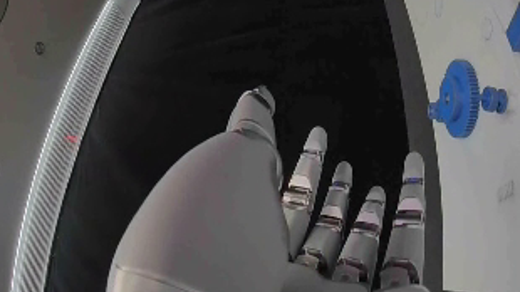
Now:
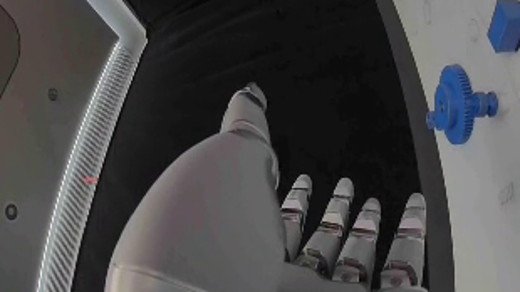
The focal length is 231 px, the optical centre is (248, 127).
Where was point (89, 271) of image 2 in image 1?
[69, 232]
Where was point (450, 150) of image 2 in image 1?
[449, 142]
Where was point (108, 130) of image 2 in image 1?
[94, 89]
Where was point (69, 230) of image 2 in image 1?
[51, 190]
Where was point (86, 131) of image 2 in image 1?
[72, 89]
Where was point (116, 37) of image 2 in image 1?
out of view
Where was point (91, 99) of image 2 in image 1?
[79, 57]
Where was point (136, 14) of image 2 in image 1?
out of view
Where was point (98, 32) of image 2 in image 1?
out of view
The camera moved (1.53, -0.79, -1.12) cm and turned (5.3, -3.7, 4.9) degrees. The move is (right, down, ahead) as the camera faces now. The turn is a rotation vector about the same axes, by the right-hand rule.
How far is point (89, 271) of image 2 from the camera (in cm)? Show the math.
In image 1: (69, 232)
Lens distortion: too large to triangulate
Depth ≈ 92.0 cm
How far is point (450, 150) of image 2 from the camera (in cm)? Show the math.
In image 1: (449, 142)
Lens distortion: too large to triangulate
Depth ≈ 18.8 cm
